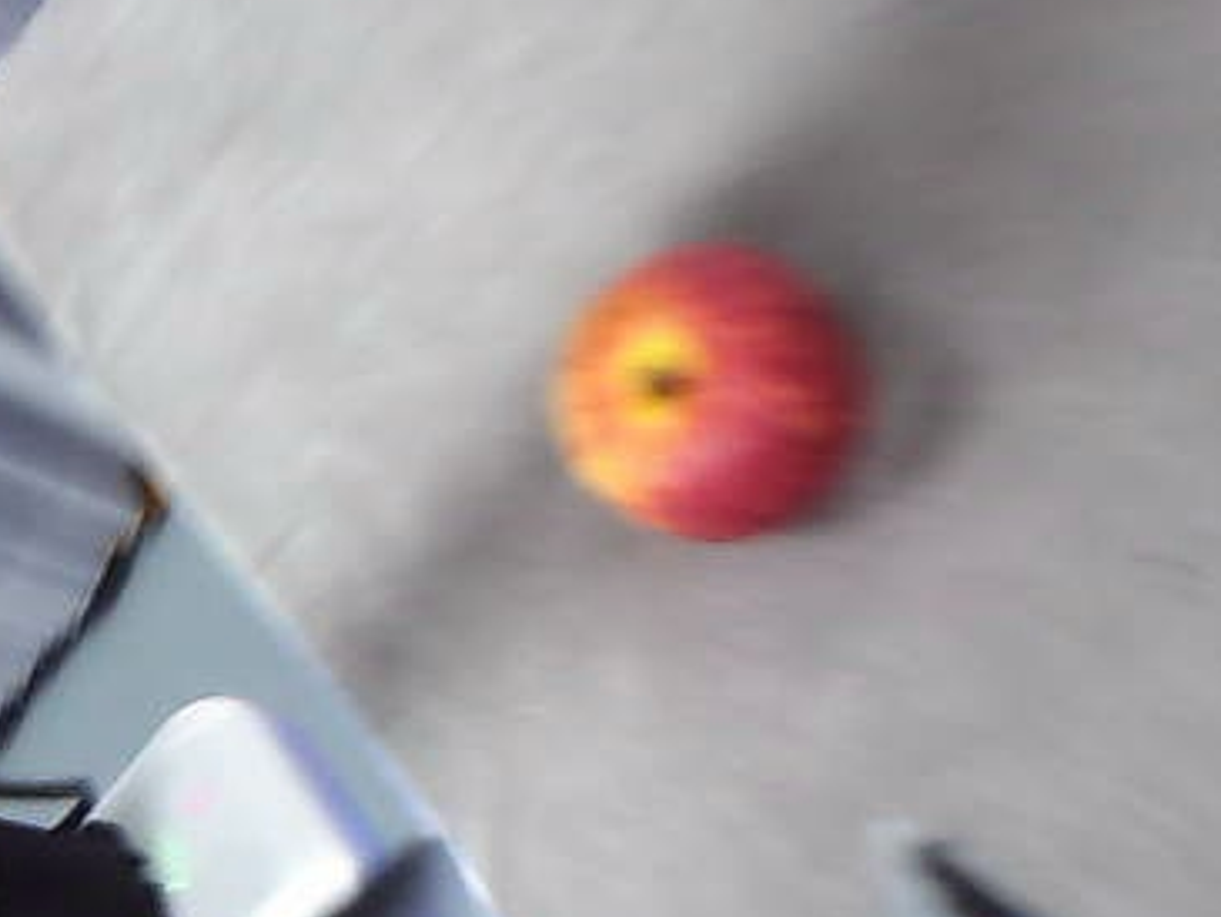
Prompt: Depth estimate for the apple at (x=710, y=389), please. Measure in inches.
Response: 14.0 inches

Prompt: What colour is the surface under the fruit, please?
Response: Grey

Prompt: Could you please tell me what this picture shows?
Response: A blurry view of a red and yellow apple resting on a grey surface, with part of a pale object and some dark items at the lower left.

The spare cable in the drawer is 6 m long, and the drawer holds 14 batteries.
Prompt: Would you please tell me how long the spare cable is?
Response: 6 m

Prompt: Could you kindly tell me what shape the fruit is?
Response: Round

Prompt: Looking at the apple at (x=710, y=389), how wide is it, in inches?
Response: 3.0 inches

